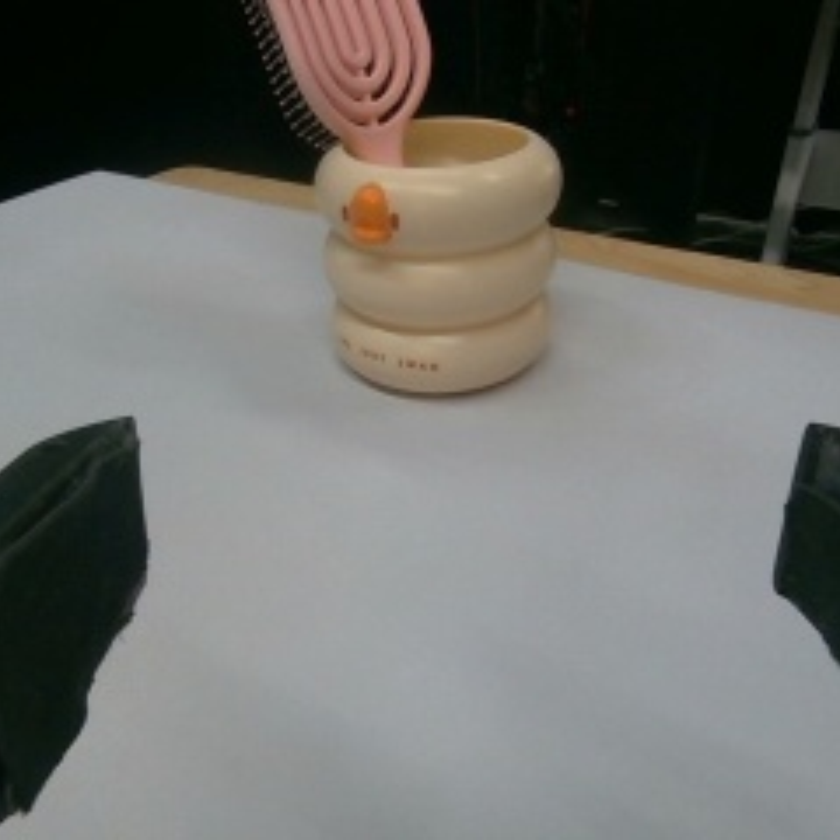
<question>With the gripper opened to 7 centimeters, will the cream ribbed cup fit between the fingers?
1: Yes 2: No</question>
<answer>2</answer>
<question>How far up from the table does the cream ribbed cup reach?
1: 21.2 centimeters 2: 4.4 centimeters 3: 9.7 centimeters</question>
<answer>3</answer>
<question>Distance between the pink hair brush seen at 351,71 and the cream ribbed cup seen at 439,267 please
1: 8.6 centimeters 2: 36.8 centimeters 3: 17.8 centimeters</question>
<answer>1</answer>
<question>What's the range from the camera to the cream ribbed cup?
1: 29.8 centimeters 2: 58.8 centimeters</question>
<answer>1</answer>
